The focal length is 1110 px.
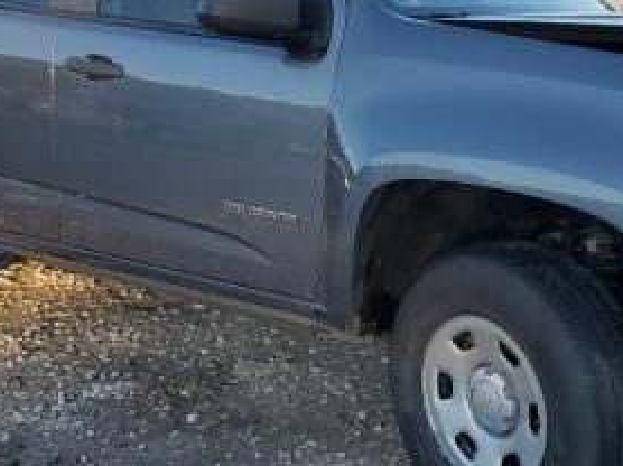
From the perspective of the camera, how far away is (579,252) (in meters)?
3.16

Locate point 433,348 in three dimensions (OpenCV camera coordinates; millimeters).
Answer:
(351, 330, 3171)

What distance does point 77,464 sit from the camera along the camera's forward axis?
3.78 m

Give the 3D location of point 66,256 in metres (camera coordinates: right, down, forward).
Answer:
(-0.92, 0.09, 4.17)

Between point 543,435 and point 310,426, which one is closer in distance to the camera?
point 543,435

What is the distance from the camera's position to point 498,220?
3.26m

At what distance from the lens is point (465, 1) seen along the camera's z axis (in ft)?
11.8

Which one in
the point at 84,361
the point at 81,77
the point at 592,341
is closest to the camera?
the point at 592,341

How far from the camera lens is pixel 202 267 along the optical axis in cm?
367

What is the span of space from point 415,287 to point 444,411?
1.21 feet

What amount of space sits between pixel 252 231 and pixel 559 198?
1.08 meters

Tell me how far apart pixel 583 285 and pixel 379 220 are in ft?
2.12

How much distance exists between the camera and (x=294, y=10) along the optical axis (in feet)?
10.3

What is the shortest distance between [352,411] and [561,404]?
1.47 m

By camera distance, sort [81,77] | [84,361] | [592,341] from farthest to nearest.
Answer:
[84,361] > [81,77] > [592,341]

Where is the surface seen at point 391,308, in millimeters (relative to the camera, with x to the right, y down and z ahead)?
(253, 237, 3513)

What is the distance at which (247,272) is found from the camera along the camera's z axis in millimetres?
3547

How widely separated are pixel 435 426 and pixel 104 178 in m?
1.47

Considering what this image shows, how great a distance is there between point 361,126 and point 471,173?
0.39m

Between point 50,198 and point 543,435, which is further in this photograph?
point 50,198

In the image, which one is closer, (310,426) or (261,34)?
(261,34)

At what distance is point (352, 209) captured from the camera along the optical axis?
318 cm

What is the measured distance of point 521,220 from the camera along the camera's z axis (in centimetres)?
320
